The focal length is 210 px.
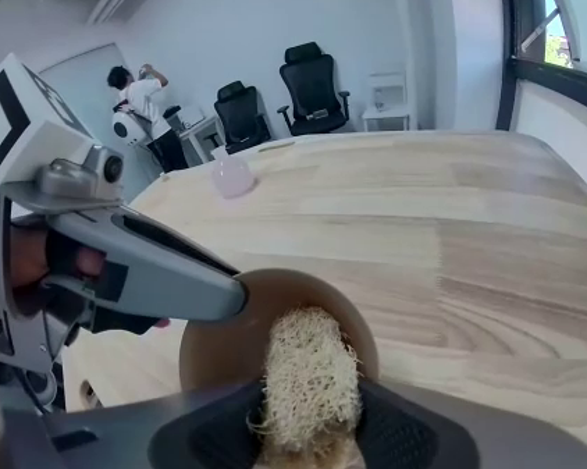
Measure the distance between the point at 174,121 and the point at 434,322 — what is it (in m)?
3.225

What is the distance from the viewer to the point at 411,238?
0.207 meters

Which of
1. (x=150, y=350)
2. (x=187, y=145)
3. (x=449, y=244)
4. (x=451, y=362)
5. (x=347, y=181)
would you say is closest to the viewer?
(x=451, y=362)

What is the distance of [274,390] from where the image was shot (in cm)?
7.6

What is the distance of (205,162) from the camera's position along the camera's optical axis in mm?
2612

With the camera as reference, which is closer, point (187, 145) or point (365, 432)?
point (365, 432)

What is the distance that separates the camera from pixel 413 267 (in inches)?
7.09

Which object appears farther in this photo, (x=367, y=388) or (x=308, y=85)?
(x=308, y=85)

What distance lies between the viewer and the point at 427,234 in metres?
0.204

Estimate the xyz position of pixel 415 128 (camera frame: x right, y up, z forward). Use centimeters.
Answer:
(101.9, 96.1, 161.9)

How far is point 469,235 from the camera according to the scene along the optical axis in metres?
0.185

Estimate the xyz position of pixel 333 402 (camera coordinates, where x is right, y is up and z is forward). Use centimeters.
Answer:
(1.5, -6.5, 6.4)

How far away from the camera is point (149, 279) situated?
8.2cm

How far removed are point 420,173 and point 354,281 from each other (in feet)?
0.735

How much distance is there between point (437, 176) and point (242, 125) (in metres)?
2.535

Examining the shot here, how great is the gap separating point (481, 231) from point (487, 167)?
172 mm

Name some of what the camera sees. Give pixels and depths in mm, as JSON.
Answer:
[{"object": "wooden bowl", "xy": [216, 341], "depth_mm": 111}]

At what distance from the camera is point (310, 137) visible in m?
0.564
